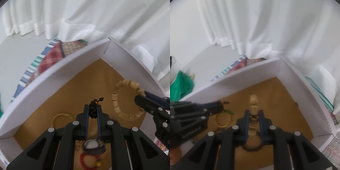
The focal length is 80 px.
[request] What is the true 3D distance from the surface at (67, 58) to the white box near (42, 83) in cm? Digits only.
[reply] 7.3
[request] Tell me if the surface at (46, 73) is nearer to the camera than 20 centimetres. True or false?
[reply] true
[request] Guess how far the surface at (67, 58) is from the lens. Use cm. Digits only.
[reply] 16.3
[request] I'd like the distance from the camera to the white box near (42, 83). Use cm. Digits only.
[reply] 14.3
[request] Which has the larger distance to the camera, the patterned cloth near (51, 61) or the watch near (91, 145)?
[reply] patterned cloth
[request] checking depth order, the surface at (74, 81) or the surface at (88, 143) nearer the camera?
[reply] surface at (88, 143)
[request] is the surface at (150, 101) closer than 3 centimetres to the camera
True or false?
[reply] false
